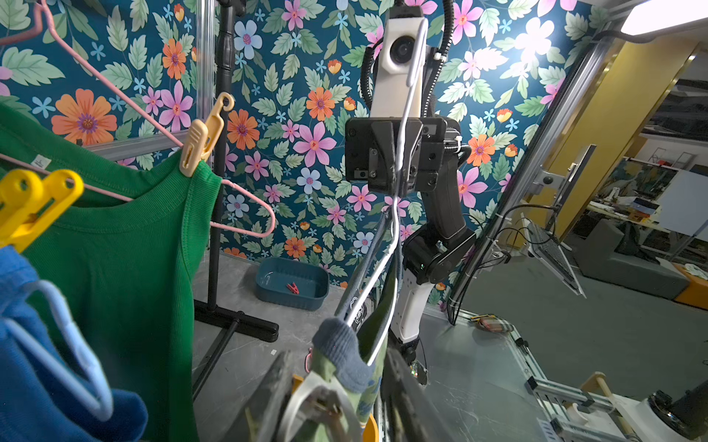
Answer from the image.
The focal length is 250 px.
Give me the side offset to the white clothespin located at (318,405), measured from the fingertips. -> Left: 0.7 centimetres
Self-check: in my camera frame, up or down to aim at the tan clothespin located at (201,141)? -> Up
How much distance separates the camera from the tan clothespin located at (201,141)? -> 20.3 centimetres
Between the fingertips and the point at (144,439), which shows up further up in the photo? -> The fingertips
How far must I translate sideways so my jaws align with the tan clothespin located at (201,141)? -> Left: 11.5 centimetres
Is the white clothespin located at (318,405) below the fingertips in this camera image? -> Yes
